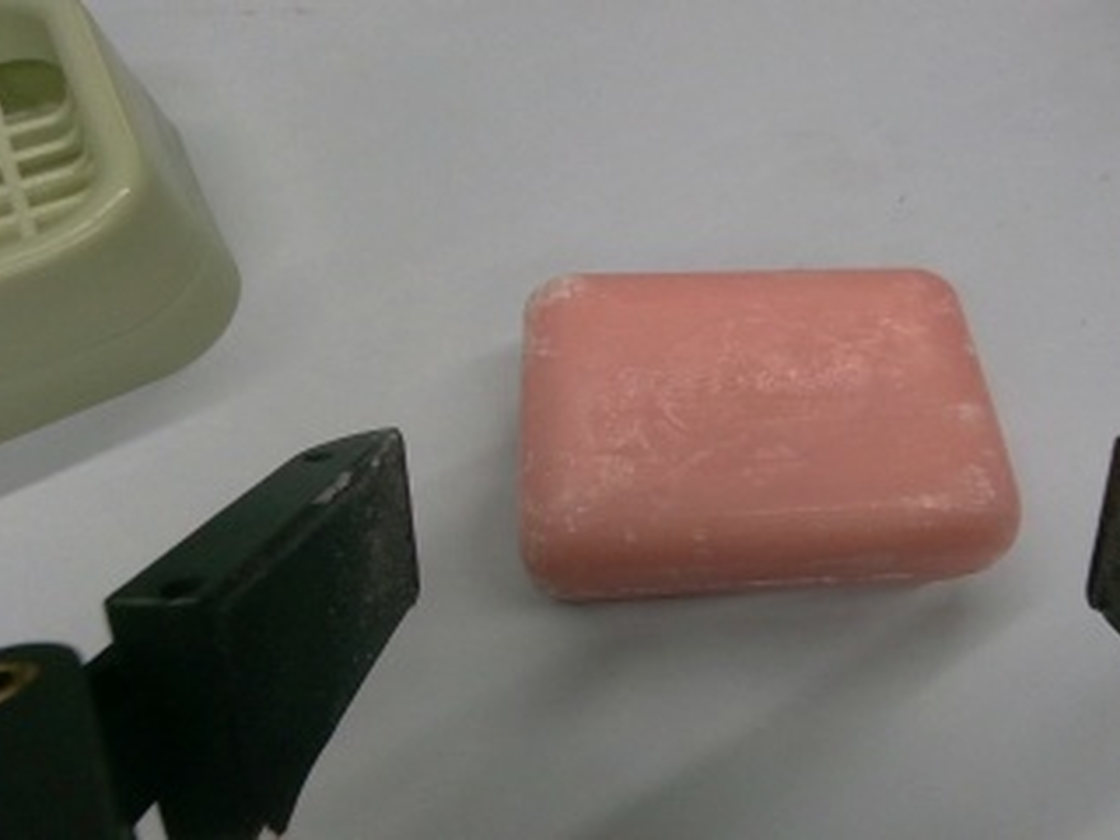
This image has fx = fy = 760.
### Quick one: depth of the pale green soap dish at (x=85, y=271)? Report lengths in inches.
The pale green soap dish at (x=85, y=271) sits about 5.0 in away.

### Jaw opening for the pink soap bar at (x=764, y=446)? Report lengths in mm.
52 mm, roughly.

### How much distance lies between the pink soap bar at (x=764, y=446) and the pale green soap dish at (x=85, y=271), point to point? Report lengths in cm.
The distance is about 11.7 cm.

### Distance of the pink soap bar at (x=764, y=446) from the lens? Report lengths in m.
It's about 0.115 m away.

